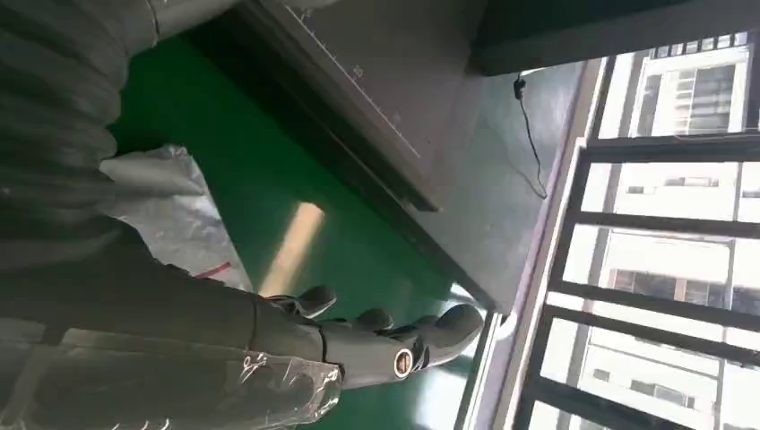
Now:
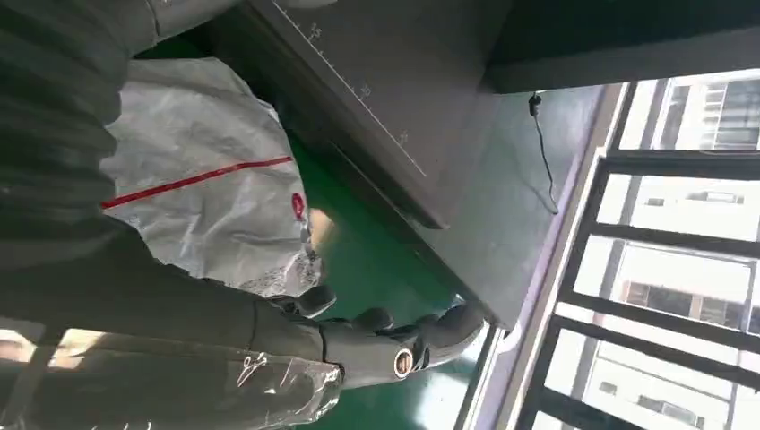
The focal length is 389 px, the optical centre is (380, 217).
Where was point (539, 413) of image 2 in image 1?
[537, 402]
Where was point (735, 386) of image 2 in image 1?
[722, 363]
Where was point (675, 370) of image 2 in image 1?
[664, 351]
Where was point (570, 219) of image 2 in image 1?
[555, 211]
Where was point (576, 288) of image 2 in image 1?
[566, 277]
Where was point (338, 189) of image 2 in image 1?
[331, 177]
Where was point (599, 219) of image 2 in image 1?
[583, 209]
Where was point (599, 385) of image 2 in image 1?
[592, 372]
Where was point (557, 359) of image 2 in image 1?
[551, 347]
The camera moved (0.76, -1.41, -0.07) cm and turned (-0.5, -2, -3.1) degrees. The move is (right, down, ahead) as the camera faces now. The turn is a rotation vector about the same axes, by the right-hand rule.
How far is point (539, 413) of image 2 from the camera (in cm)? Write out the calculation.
In image 1: (537, 402)
Lens distortion: small
Corrected for the turn = (537, 402) rotated by (0.5, 2, 3.1) degrees = (542, 409)
Disparity in y = 409 - 413 = -4 px, too small to triangulate
Estimated depth ≈ 185.9 cm
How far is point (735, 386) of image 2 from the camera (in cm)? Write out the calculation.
In image 1: (722, 363)
Lens distortion: small
Corrected for the turn = (722, 363) rotated by (0.5, 2, 3.1) degrees = (737, 383)
Disparity in y = 383 - 386 = -3 px, too small to triangulate
Estimated depth ≈ 165.0 cm
